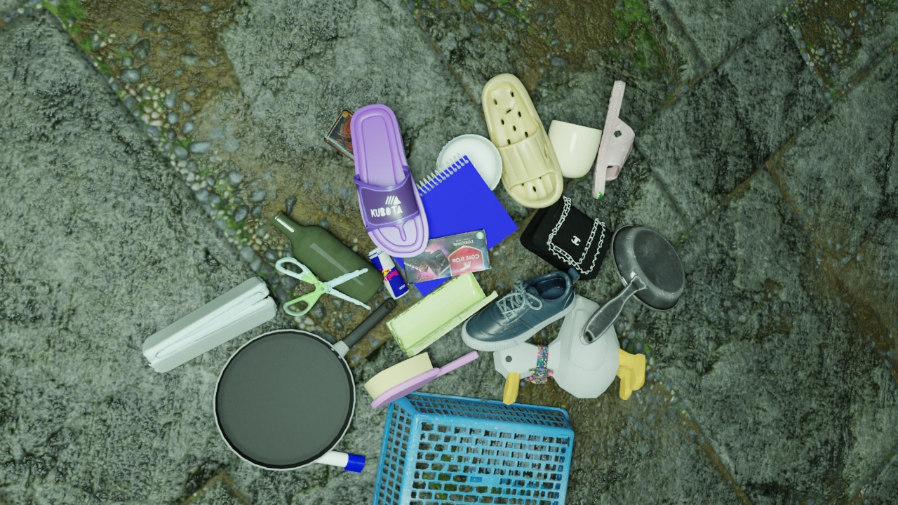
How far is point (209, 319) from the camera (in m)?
0.97
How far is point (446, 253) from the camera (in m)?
1.13
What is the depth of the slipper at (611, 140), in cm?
125.2
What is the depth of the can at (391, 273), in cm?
113.8
